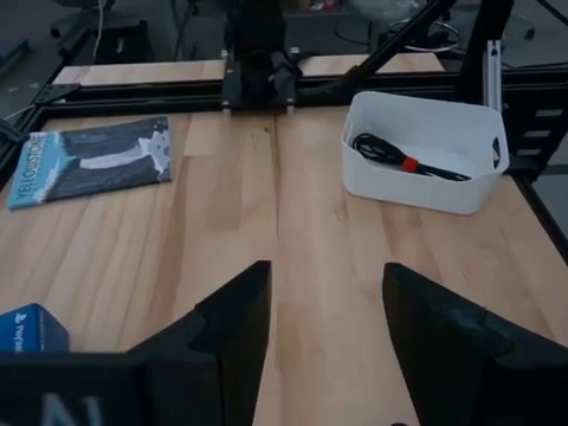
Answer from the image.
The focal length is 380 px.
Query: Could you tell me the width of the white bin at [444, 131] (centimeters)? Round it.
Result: 21 centimeters
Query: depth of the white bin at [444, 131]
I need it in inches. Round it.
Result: 22 inches
